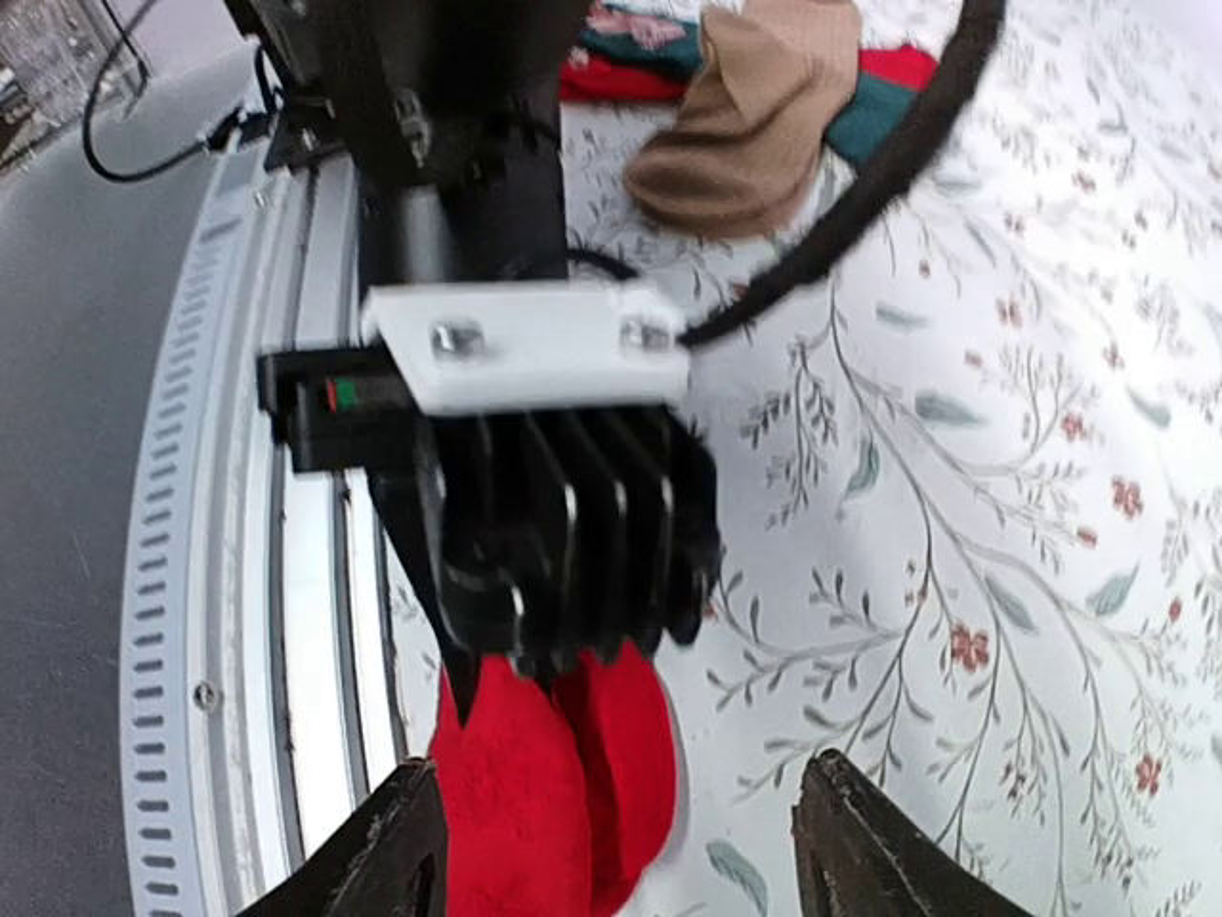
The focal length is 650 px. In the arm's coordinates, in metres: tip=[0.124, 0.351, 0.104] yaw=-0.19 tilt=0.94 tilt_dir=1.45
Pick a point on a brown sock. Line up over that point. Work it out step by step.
Brown sock: at (728, 172)
Going straight down, the gripper lands at: (652, 782)
Offset right in the image ≈ 0.047 m
Offset up in the image ≈ 0.238 m
Image right, in the arm's axes = (cos(yaw), sin(yaw)) = (cos(-0.19), sin(-0.19)) = (0.982, -0.189)
Image up, in the arm's axes = (-sin(yaw), cos(yaw)) = (0.189, 0.982)
Move = offset right × image right + offset up × image up = 0.047 × (0.982, -0.189) + 0.238 × (0.189, 0.982) = (0.091, 0.225) m
New position = tip + move = (0.124, 0.351) + (0.091, 0.225) = (0.215, 0.576) m
Distance to move = √(0.091² + 0.225²) = 0.243 m
Already lined up (within 0.02 m)? 0.243 ≥ 0.02, so no
